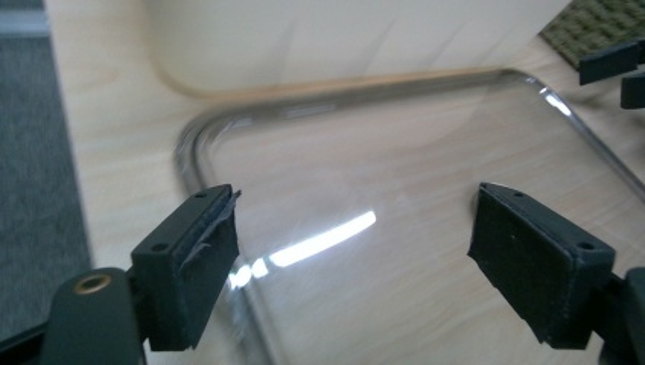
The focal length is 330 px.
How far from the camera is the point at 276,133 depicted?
0.168 metres

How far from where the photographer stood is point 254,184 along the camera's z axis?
0.489 ft

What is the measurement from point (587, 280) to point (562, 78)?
32.5cm

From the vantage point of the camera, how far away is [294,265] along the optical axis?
13.6 centimetres

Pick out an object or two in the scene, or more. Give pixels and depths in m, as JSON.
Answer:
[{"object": "white box", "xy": [343, 38], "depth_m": 0.168}]

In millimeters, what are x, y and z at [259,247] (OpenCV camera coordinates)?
(-26, 26, 135)

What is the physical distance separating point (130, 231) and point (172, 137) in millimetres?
46

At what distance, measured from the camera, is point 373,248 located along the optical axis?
151 millimetres

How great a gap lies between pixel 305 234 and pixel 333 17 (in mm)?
101

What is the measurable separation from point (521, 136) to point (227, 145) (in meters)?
0.205

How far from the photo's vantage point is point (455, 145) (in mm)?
208

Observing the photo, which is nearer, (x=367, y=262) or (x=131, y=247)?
(x=131, y=247)

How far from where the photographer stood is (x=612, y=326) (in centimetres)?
6.2

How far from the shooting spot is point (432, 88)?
231 millimetres

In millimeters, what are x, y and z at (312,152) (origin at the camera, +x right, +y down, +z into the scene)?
(-5, -15, 169)

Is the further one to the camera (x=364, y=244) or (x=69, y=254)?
(x=69, y=254)

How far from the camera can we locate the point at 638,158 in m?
0.274

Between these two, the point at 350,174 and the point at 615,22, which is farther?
the point at 615,22
